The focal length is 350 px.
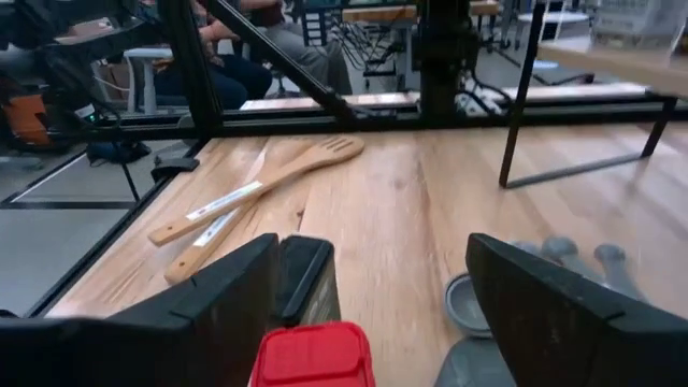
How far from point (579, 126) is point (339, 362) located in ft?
1.720

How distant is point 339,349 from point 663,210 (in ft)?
1.178

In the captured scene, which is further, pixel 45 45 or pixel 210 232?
pixel 45 45

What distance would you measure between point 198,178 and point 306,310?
1.088 feet

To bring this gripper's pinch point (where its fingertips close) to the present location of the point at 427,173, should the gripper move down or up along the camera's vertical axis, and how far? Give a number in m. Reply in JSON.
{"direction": "up", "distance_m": 0.044}

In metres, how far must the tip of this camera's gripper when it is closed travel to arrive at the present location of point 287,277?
0.082

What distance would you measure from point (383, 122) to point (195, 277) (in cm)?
47.6

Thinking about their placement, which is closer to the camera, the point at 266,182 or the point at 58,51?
the point at 266,182

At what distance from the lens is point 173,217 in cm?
37.3

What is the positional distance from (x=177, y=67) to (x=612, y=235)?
0.557 m

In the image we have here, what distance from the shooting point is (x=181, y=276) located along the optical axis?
0.945ft

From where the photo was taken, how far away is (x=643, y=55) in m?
0.242

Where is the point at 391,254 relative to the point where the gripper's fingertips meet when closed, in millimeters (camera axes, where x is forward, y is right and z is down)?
(195, 32, 33)

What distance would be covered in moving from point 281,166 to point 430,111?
0.782 ft

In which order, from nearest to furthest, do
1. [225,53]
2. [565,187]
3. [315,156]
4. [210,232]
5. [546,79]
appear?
[210,232] < [565,187] < [315,156] < [225,53] < [546,79]

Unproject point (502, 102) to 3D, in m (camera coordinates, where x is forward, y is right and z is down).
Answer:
(0.519, 0.239, -0.138)

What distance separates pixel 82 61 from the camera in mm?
553

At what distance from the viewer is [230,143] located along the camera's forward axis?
53.3 centimetres

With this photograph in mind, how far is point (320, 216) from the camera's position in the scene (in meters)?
0.358

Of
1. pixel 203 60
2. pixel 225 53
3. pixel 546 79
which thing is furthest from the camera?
pixel 546 79

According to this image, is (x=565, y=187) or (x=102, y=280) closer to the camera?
(x=102, y=280)

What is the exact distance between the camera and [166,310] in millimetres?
60

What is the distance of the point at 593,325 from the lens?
60mm

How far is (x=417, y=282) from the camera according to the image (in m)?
0.275

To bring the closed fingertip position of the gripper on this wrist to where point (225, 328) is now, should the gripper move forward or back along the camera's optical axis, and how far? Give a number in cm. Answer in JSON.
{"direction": "back", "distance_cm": 4.1}

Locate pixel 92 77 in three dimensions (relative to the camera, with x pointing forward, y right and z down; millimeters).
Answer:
(574, -415, -195)

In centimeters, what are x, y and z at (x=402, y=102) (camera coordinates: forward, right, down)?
(57.2, 9.8, -15.2)
